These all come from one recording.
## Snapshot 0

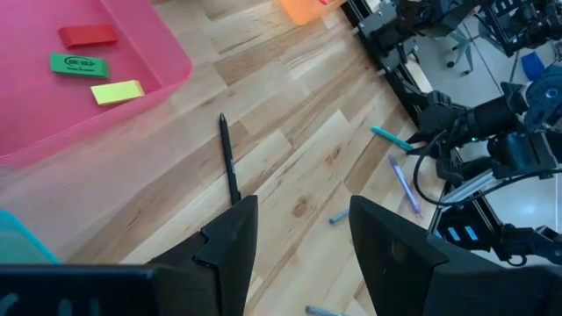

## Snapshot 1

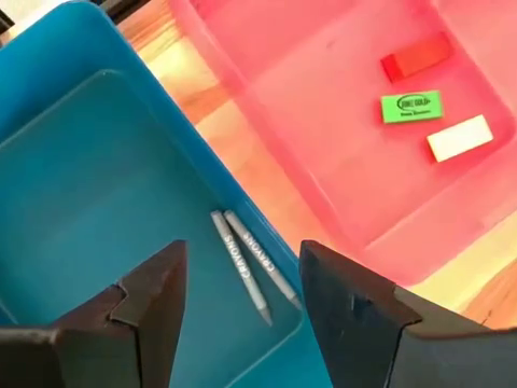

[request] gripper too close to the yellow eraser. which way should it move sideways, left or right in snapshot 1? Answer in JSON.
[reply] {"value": "left"}
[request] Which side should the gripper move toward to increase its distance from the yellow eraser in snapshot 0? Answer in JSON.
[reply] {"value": "right"}
